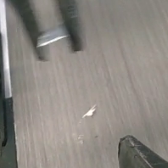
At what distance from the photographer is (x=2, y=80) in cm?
46.6

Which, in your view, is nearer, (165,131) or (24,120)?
(165,131)

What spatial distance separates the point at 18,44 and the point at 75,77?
0.368ft

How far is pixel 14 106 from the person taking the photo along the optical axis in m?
0.45

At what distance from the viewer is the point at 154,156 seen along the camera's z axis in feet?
0.37

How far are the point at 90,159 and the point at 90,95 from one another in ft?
0.28

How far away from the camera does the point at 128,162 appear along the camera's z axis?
4.93 inches

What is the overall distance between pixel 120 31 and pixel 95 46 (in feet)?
0.14

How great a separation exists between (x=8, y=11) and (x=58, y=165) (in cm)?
27.9

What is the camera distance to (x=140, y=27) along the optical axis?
47.2 cm

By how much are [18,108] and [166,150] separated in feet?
0.65

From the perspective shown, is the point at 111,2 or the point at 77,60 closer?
the point at 77,60

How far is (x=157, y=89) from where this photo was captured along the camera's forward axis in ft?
1.37

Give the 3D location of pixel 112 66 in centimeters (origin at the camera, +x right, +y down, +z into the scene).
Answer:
(3.7, -2.3, 44.7)

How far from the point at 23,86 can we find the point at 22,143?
85mm

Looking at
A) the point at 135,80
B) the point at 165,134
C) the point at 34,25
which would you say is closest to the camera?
the point at 34,25

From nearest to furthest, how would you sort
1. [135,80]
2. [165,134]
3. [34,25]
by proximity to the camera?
[34,25] → [165,134] → [135,80]

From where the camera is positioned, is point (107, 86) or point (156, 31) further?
point (156, 31)

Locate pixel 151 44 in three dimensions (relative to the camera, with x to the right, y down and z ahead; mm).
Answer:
(90, -52, 454)

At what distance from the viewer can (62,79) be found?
0.45 meters

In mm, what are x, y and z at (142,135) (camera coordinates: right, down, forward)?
(68, 60, 390)

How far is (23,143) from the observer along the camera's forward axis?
41.5 centimetres

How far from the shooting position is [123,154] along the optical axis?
13.5cm
